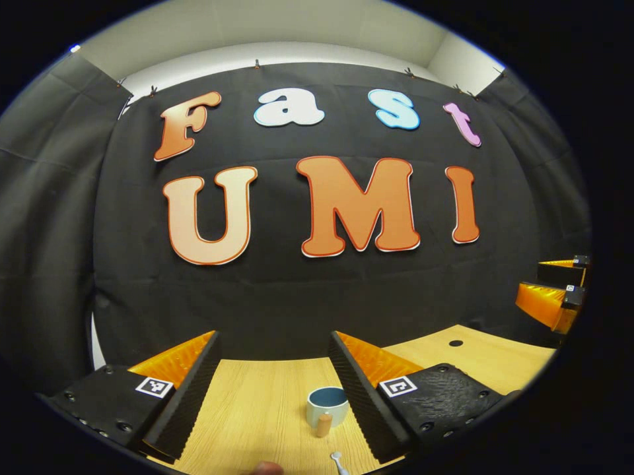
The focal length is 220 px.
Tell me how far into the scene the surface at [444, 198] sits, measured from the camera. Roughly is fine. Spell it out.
seventy centimetres
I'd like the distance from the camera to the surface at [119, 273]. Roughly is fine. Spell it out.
fifty-four centimetres
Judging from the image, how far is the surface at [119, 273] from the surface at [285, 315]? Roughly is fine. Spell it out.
sixty-eight centimetres
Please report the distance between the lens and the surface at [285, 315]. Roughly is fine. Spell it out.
sixty-two centimetres
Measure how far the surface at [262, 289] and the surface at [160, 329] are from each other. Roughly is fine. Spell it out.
forty-six centimetres
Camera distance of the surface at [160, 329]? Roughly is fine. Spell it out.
fifty-six centimetres
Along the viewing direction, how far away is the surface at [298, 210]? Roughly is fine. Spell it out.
sixty-four centimetres
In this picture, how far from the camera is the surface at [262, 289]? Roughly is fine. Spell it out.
sixty-two centimetres
